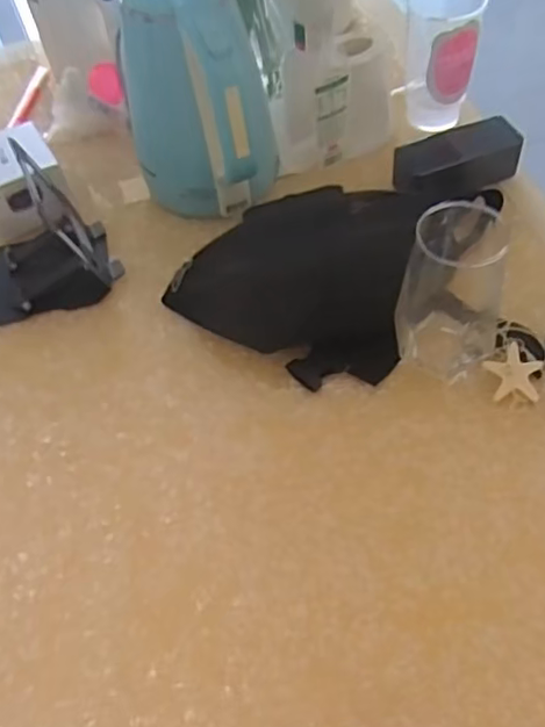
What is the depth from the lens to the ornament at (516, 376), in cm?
59.6
